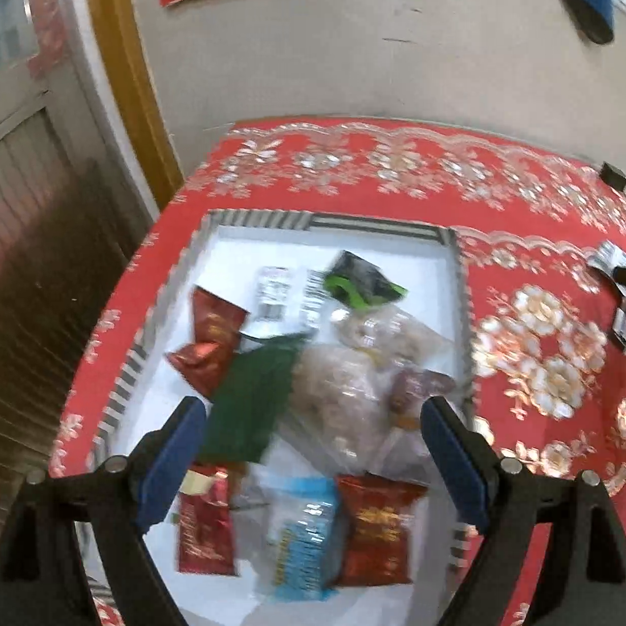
**Question:** Trimming the image from the top edge downward, which of the white packet at [284, 298] or the green packet at [256, 397] stays visible longer?
a) the green packet
b) the white packet
**Answer:** a

**Question:** Sorting the white packet at [284, 298] and the blue packet at [302, 535] by pixel row counted from the top, smallest first, which ends up first in the list: the white packet at [284, 298] or the blue packet at [302, 535]?
a) the blue packet
b) the white packet
**Answer:** b

